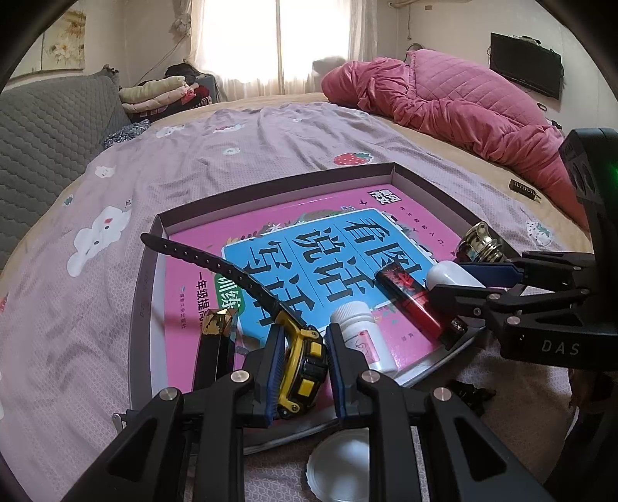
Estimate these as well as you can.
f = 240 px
[request] distance from camera to the yellow watch located at 301,367?
[1] 10 centimeters
[2] 14 centimeters
[reply] 1
[request] What is the distance between the yellow watch located at 301,367 and the point at 252,145, measured point to point?
[1] 87 centimeters
[2] 23 centimeters
[3] 45 centimeters
[4] 12 centimeters
[reply] 3
[request] Let me check the distance from the point at 248,414 to the point at 296,244.
[1] 16 centimeters
[2] 8 centimeters
[reply] 1
[request] I'd like to know how much farther the point at 300,155 is than the point at 392,307 from where the camera is.
[1] 21 centimeters
[2] 32 centimeters
[reply] 1
[request] Judge whether the point at 393,133 lies more than 31 centimeters away from the camera.
[1] No
[2] Yes
[reply] 2
[request] More than 75 centimeters between the camera and the point at 158,192?
[1] No
[2] Yes
[reply] 1
[request] Which lies at the greater depth: the point at 252,145 or the point at 248,414?
[1] the point at 248,414
[2] the point at 252,145
[reply] 2
